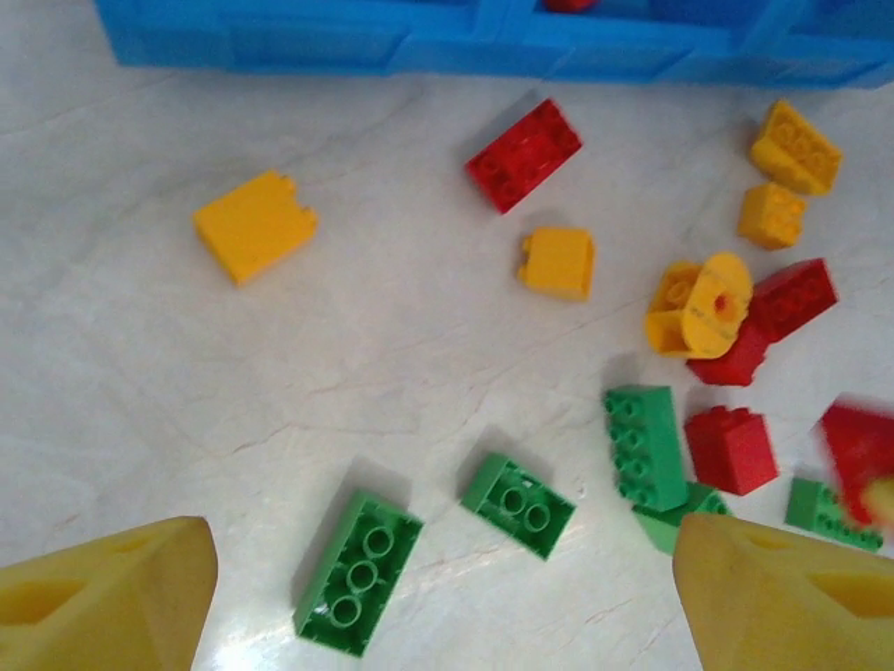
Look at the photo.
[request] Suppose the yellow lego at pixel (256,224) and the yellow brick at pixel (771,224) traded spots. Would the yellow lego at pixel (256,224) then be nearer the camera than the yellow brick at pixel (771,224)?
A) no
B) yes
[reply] A) no
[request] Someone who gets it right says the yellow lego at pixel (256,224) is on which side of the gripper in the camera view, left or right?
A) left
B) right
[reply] A) left
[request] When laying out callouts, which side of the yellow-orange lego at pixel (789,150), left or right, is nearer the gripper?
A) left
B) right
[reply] A) left
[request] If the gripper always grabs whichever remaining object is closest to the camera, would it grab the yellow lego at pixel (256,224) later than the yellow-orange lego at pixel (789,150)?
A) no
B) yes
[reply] A) no
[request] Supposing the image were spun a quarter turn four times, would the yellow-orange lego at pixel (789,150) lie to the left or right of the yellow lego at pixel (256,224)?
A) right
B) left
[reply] A) right
